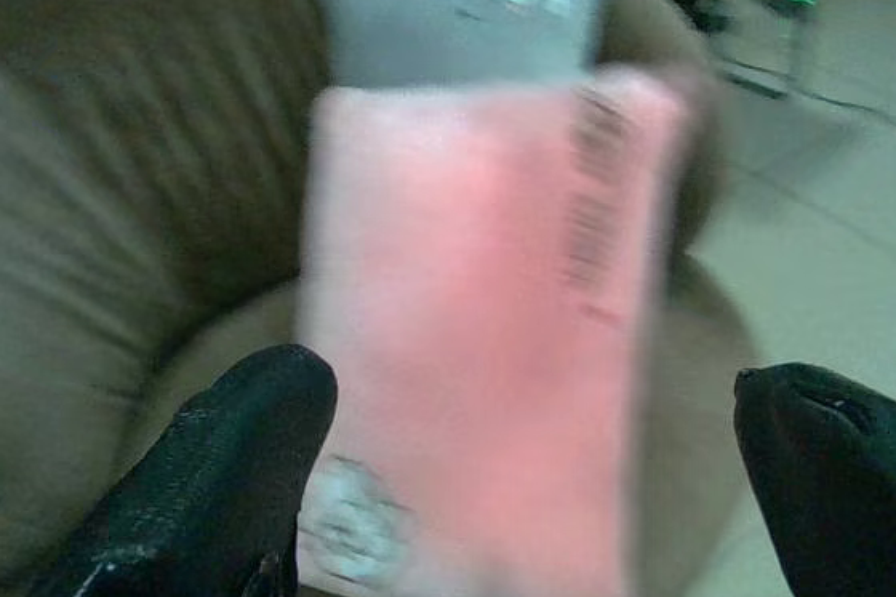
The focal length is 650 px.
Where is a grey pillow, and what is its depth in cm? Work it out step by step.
Position in the image: (452, 15)
Endpoints: (327, 21), (599, 10)
Size in the image = sqrt((599 - 327)^2 + (21 - 10)^2) = 272 px
Actual size: about 24.9 cm
Depth = focal length * actual size / size in the image = 650 * 24.9 / 272 = 59.5 cm
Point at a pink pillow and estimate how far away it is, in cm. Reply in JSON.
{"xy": [484, 242], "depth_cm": 43.5}
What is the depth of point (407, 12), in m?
0.562
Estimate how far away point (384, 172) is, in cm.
45.4
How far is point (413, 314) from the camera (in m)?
0.439
